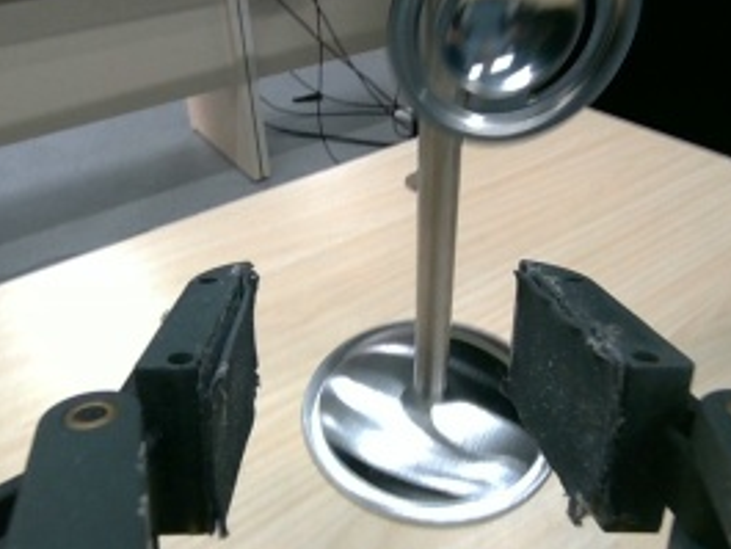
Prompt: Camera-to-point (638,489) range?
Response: The camera sees point (638,489) at a depth of 76 mm.

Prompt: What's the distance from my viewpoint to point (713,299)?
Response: Point (713,299) lies at roughly 433 mm from the camera.

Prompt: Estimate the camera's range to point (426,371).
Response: The z-distance from the camera to point (426,371) is 347 mm.

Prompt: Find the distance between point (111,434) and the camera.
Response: The z-distance from the camera to point (111,434) is 61 mm.

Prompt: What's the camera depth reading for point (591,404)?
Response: Judging by eye, point (591,404) is 79 mm from the camera.

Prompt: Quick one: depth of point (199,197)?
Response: In camera coordinates, point (199,197) has a depth of 1922 mm.

